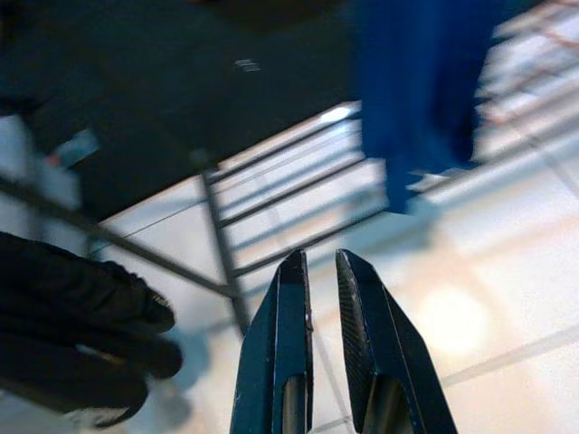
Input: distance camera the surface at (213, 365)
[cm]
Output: 73.3 centimetres
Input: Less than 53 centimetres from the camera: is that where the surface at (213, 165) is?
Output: No
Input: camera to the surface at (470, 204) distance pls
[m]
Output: 0.702 metres
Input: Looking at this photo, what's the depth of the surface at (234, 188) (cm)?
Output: 88.5 centimetres
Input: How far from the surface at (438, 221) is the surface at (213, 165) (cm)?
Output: 55.2 centimetres
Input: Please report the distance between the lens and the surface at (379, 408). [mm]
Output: 69 millimetres
